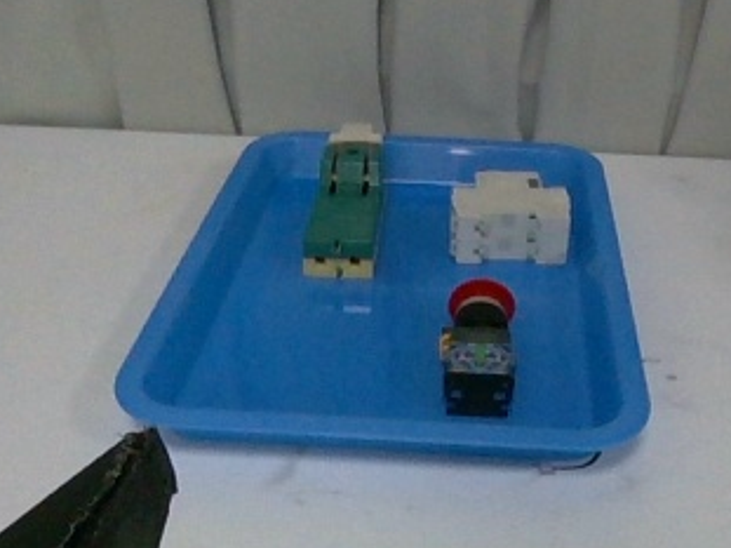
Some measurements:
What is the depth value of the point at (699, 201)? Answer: approximately 67.0cm
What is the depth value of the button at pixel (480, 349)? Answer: approximately 47.7cm
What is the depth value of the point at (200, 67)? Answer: approximately 72.6cm
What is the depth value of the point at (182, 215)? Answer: approximately 66.6cm
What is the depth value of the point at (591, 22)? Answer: approximately 66.2cm
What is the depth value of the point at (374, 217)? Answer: approximately 59.9cm
